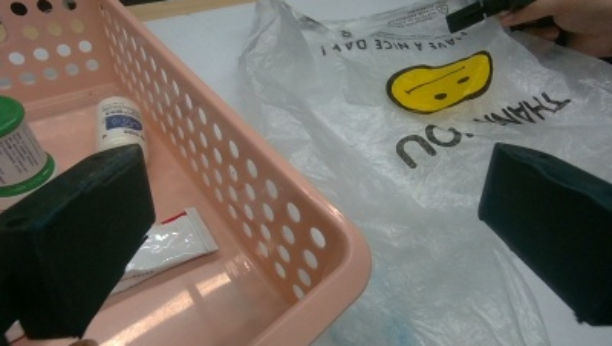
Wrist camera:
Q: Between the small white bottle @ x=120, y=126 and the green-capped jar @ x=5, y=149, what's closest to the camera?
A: The green-capped jar.
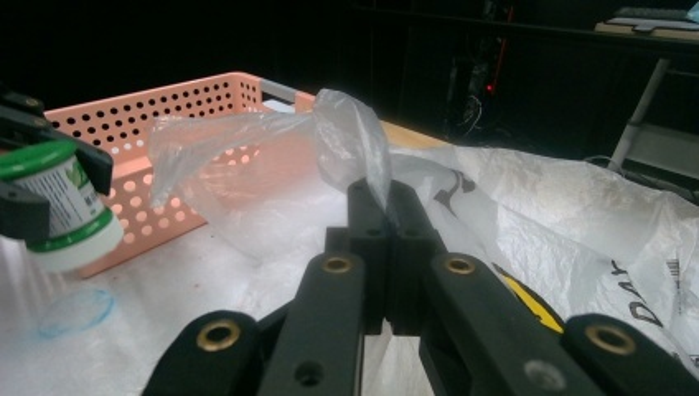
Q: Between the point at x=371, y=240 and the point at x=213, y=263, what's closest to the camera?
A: The point at x=371, y=240.
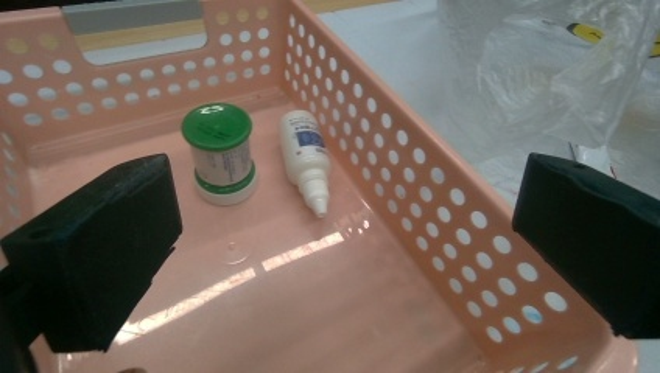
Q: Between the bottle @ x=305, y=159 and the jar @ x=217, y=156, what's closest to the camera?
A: The jar.
